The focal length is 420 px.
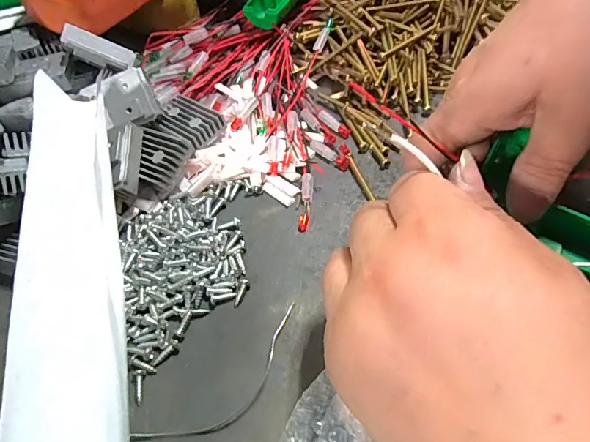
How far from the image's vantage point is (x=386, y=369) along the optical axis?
0.128 m

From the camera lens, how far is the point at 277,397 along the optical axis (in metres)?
0.180

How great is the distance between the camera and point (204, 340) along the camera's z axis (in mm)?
198

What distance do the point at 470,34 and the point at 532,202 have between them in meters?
0.187

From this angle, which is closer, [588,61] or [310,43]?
[588,61]

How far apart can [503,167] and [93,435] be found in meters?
0.238

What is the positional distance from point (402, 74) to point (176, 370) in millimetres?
242

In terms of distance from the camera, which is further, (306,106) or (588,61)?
(306,106)

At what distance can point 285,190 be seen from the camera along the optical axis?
252 mm

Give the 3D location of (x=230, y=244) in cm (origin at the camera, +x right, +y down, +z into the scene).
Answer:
(-3.6, 1.3, 22.6)

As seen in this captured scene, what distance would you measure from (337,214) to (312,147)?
5.5 cm

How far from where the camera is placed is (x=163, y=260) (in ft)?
0.708

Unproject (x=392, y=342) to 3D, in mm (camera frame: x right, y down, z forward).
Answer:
(29, 37, 127)

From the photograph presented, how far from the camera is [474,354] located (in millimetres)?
114

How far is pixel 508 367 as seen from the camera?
110mm

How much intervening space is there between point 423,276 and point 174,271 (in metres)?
0.136

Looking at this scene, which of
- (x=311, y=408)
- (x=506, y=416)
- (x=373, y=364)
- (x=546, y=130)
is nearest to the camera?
(x=506, y=416)

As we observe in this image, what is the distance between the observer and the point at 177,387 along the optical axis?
0.184 m

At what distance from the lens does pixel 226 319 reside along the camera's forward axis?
204 mm

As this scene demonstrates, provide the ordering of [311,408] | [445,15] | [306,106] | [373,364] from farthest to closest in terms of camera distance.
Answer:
[445,15] > [306,106] > [311,408] > [373,364]

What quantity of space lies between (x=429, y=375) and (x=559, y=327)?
36 millimetres

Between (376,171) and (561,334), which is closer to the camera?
(561,334)

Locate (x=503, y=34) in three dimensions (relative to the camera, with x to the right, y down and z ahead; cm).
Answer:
(8.8, -7.9, 18.0)
